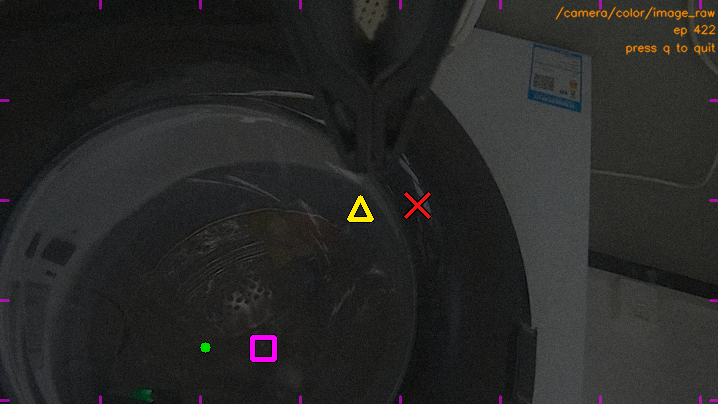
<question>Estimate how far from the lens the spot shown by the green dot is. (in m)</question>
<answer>0.426 meters.</answer>
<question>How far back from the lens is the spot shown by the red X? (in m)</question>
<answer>0.448 meters.</answer>
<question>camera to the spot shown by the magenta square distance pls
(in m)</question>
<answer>0.431 meters.</answer>
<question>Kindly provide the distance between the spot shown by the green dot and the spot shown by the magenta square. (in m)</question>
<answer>0.053 meters.</answer>
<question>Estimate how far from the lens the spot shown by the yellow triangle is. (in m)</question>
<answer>0.487 meters.</answer>
